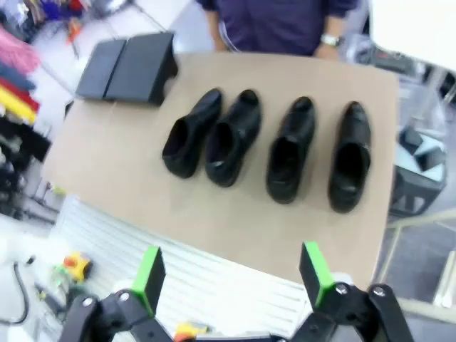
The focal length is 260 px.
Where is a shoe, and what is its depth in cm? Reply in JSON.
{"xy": [235, 132], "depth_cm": 55.9}
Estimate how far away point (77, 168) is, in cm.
81.1
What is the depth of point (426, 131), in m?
1.216
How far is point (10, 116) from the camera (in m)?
1.398
